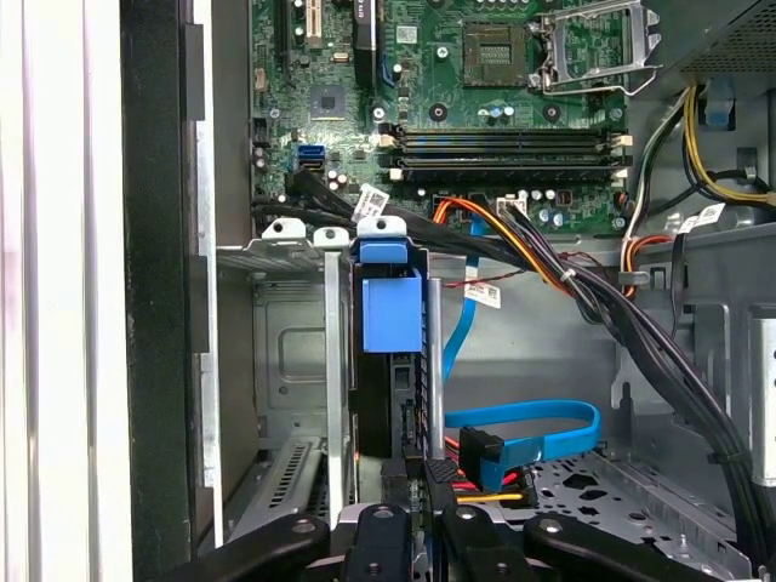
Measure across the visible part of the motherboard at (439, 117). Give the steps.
Actual size ≈ 24.6 cm
Edges: (252, 117), (626, 117)
Size in the image = 626 - 252 = 374 px
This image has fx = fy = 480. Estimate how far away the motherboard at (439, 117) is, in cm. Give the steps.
Distance = focal length * actual size / size in the image = 480 * 24.6 / 374 = 31.6 cm
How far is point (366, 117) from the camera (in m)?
0.312
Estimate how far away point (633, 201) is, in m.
0.318
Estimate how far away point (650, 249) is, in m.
0.287
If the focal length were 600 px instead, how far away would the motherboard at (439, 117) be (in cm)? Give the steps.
Distance = focal length * actual size / size in the image = 600 * 24.6 / 374 = 39.5 cm
